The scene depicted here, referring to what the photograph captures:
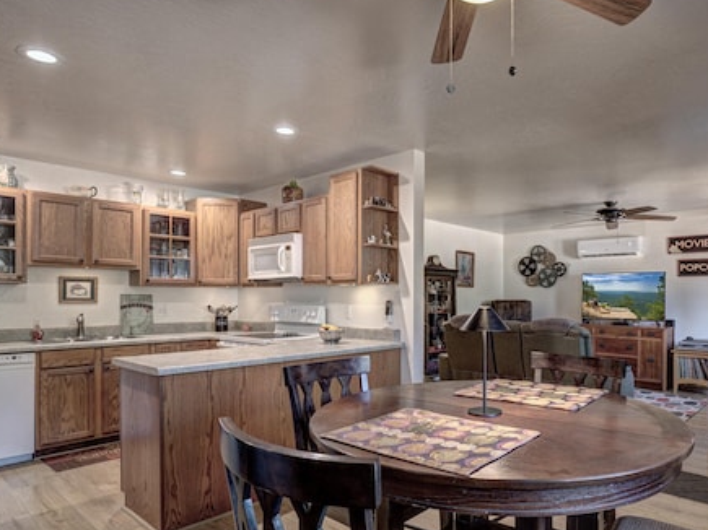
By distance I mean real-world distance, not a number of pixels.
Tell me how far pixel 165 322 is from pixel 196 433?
2.72m

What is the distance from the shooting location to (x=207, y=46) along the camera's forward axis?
7.90ft

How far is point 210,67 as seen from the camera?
2613 mm

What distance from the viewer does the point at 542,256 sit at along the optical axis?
781cm

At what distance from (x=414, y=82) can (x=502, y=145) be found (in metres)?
1.29

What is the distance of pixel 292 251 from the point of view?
14.3 feet

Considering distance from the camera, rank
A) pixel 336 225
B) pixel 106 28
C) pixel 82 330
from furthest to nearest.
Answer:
pixel 82 330 > pixel 336 225 > pixel 106 28

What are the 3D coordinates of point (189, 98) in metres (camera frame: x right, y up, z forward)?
(-0.91, 0.94, 3.01)

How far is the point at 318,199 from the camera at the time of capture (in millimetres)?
4190

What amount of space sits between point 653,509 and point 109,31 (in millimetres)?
3709

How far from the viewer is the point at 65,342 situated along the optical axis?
4293mm

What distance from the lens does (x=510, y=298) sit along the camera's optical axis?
27.1 ft

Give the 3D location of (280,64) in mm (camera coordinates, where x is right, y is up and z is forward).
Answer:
(-341, 982, 2543)

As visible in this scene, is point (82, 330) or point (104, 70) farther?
point (82, 330)

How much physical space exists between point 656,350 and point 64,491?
6477mm

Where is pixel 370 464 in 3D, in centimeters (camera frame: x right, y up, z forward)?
(3, -33, 78)

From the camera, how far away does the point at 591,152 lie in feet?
12.2

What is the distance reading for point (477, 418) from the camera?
1623mm

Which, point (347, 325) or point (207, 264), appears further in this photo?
point (207, 264)

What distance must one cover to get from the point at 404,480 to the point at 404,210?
9.51 ft

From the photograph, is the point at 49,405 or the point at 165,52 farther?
the point at 49,405

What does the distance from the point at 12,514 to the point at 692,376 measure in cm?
701

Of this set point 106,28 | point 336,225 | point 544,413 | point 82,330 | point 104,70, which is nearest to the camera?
point 544,413
